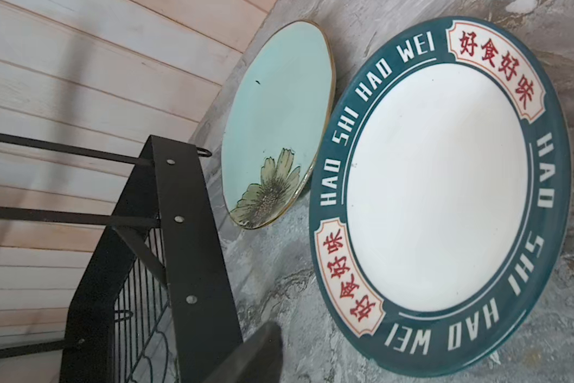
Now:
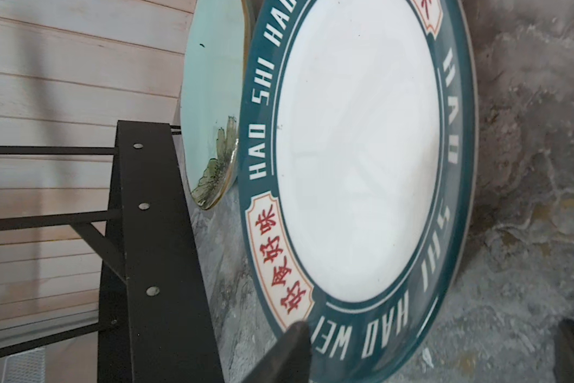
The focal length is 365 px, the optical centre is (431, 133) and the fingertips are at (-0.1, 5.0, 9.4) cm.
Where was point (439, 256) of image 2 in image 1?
[532, 270]
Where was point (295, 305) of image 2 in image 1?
[366, 315]
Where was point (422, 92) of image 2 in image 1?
[510, 156]
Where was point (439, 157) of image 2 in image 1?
[527, 202]
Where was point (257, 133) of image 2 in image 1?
[332, 167]
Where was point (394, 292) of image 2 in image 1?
[478, 300]
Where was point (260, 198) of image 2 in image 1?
[328, 222]
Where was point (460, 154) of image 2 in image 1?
[555, 202]
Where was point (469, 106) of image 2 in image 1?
[566, 172]
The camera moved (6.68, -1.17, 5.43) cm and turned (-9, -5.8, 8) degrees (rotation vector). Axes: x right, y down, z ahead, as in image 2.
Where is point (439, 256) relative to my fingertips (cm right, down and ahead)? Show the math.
In image 1: (532, 270)
Lens distortion: small
Corrected for the turn = (532, 270) rotated by (9, 5.8, -8) degrees = (582, 194)
Parallax in x = 582 − 439 = 143 px
Pixels from centre = 582 − 431 = 151 px
Depth = (focal length × move right − pixels from centre × move ahead) ÷ parallax = (365 × 6.68 − 151 × 5.43) ÷ 143 = (2438.2 − 819.93) ÷ 143 = 1618.27 ÷ 143 = 11.3 cm
Right of the camera ≈ 0.3 cm
Down from the camera ≈ 3.6 cm
Offset = (right, down, depth) − fingertips = (0.3, 3.6, 11.3) − (-0.1, 5.0, 9.4) = (0.4, -1.4, 1.9) cm
Would closing now pinch that exact spot? no
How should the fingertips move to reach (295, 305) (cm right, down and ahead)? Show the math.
In image 1: (366, 315)
Lens distortion: small
Corrected for the turn = (366, 315) rotated by (9, 5.8, -8) degrees = (427, 251)
Parallax in x = 427 − 295 = 132 px
Pixels from centre = 427 − 431 = -4 px
Depth = (focal length × move right − pixels from centre × move ahead) ÷ parallax = (365 × 6.68 − (-4) × 5.43) ÷ 132 = (2438.2 − (-21.72)) ÷ 132 = 2459.92 ÷ 132 = 18.6 cm
Right of the camera ≈ -6.9 cm
Down from the camera ≈ 8.2 cm
Offset = (right, down, depth) − fingertips = (-6.9, 8.2, 18.6) − (-0.1, 5.0, 9.4) = (-6.8, 3.2, 9.2) cm
Would closing now pinch that exact spot? no
